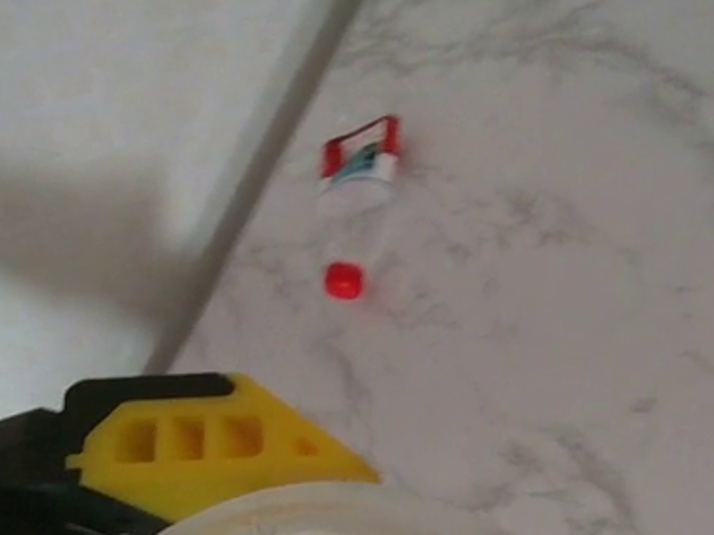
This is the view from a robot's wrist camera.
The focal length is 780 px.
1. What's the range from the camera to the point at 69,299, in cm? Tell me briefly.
The depth is 78 cm.
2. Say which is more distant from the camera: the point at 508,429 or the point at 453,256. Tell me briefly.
It would be the point at 453,256.
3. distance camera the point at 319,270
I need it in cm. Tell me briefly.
Approximately 68 cm.
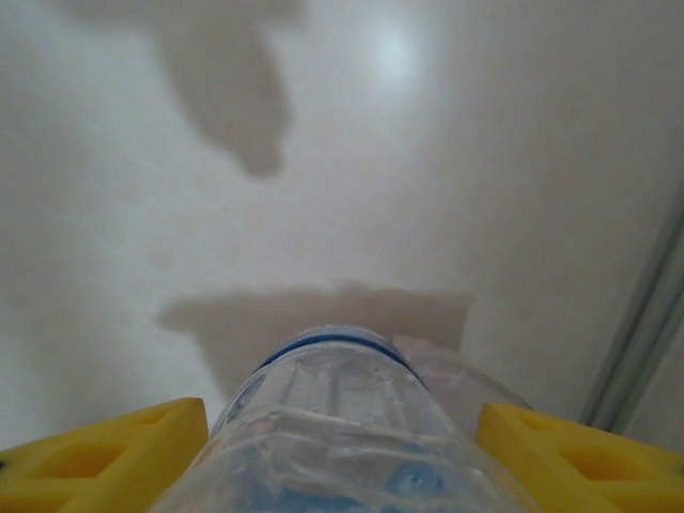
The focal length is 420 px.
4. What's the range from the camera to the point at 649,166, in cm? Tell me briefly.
The depth is 34 cm.
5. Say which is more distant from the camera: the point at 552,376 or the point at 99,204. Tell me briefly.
It would be the point at 552,376.
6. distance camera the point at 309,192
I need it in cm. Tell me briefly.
Approximately 35 cm.
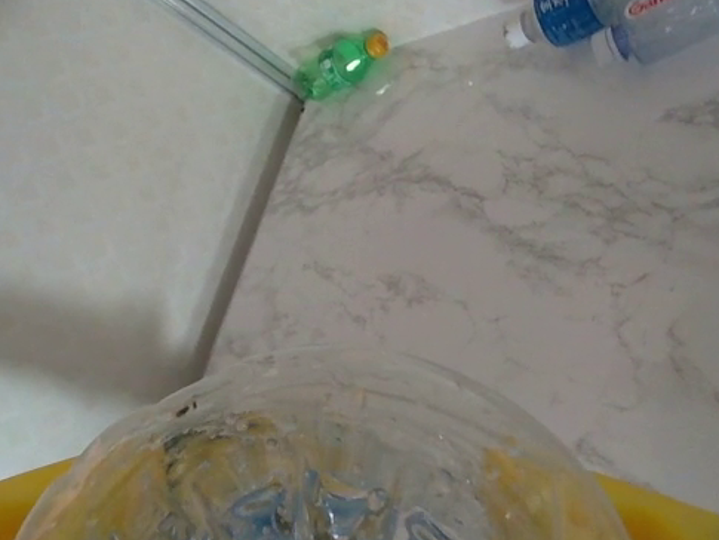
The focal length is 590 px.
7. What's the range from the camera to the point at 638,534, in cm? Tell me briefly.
The depth is 7 cm.
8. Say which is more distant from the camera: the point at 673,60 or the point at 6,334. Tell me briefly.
It would be the point at 6,334.
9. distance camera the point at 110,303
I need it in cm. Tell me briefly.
Approximately 81 cm.
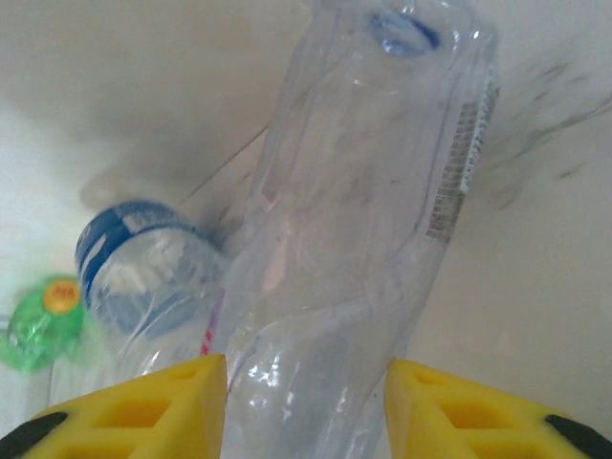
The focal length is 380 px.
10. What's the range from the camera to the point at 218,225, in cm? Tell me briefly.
The depth is 22 cm.
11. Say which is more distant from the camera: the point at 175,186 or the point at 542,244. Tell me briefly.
It would be the point at 175,186.
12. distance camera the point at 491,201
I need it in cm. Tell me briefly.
Approximately 10 cm.
